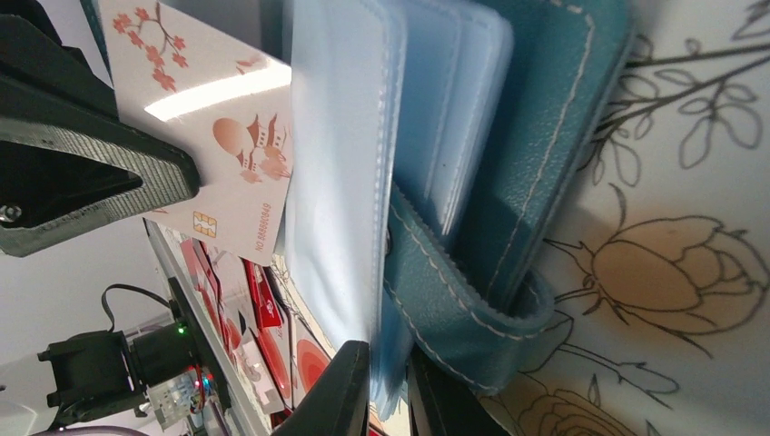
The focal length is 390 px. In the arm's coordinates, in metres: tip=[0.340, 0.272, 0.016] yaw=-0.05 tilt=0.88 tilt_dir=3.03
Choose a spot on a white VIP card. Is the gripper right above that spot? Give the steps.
White VIP card: pixel (202, 88)
Spot straight below the gripper: (394, 360)
Gap right in the image ≈ -0.056 m
Gap up in the image ≈ 0.062 m
Image right, in the arm's axes = (cos(yaw), sin(yaw)) = (cos(-0.05), sin(-0.05)) = (0.999, -0.050)
Image up, in the arm's axes = (-sin(yaw), cos(yaw)) = (0.050, 0.999)
Move = gap right * image right + gap up * image up = -0.056 * (0.999, -0.050) + 0.062 * (0.050, 0.999) = (-0.053, 0.065) m
Target = tip + move = (0.340, 0.272) + (-0.053, 0.065) = (0.287, 0.337) m
Distance to move = sqrt((-0.053)^2 + 0.065^2) = 0.084 m
Lined up (within 0.02 m)? 0.084 >= 0.02, so no
